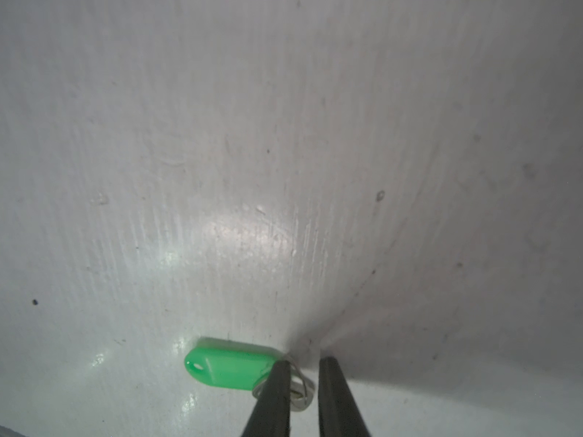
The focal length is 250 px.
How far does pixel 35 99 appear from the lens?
7.6 cm

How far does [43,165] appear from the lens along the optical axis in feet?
0.28

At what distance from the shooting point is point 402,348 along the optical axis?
0.264ft

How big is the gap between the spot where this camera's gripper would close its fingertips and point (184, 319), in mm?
48

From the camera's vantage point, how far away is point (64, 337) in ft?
0.41

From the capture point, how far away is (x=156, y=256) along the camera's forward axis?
89 millimetres

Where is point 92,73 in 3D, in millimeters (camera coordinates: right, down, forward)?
(-55, -37, 69)

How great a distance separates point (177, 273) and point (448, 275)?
0.09 m

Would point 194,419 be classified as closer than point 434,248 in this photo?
No

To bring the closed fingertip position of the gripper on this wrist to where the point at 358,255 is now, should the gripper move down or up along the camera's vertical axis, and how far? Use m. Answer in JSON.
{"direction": "up", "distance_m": 0.044}

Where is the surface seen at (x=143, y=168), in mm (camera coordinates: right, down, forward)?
(-46, -14, 77)

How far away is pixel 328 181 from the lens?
0.07 metres

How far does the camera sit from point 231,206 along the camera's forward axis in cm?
7.5

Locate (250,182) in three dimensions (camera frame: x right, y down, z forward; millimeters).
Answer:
(-12, -10, 71)

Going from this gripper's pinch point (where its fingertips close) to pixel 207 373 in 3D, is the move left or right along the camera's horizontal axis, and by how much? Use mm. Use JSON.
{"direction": "left", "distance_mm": 36}

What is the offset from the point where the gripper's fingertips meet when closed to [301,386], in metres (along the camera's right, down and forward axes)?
(0.003, 0.008, 0.001)

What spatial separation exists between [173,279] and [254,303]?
0.03 meters

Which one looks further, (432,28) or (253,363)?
(253,363)

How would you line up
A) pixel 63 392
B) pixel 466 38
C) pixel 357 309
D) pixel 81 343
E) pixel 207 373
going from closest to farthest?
pixel 466 38 → pixel 357 309 → pixel 207 373 → pixel 81 343 → pixel 63 392

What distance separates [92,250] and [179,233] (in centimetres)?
4.3

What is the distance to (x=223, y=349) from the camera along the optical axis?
9.9cm

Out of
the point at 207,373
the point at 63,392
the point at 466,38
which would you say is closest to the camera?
the point at 466,38

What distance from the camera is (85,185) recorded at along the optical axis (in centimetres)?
8.4

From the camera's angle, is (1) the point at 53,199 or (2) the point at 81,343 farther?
(2) the point at 81,343

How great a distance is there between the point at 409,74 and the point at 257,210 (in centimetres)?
4.9

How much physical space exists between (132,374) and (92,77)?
130 mm

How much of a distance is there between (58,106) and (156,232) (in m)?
0.04
